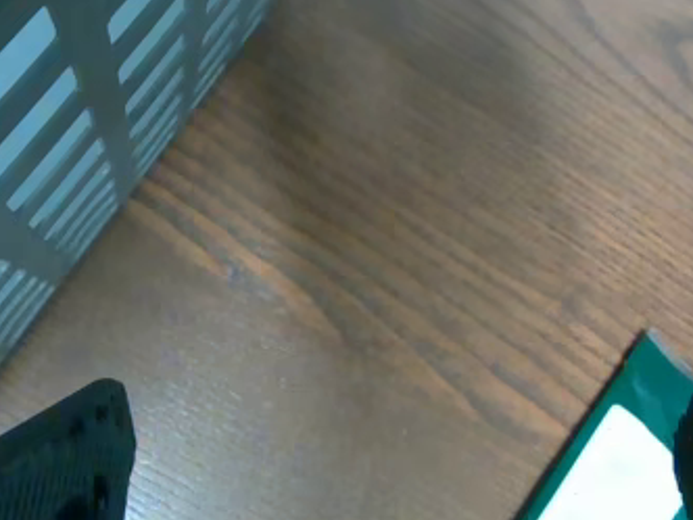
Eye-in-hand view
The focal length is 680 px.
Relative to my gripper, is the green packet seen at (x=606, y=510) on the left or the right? right
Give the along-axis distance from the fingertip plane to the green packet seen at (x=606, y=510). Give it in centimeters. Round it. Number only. 15
